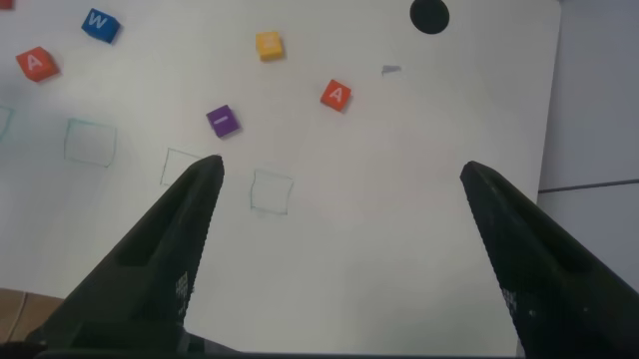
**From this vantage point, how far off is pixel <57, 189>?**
38 cm

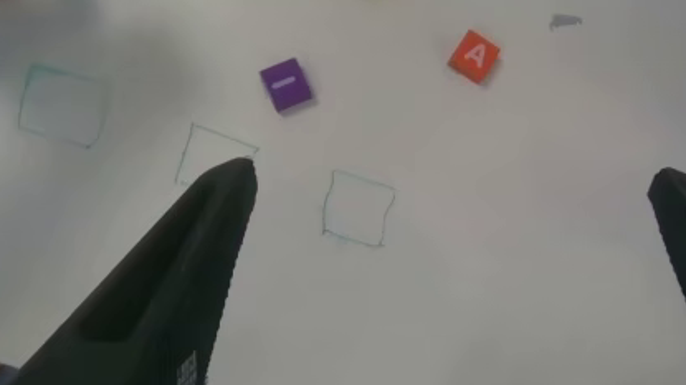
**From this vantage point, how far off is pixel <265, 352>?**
40 cm

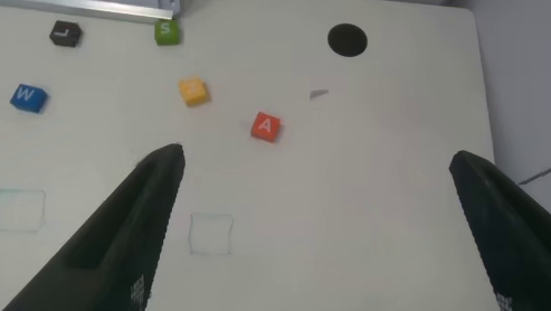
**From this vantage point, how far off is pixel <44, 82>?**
50 cm

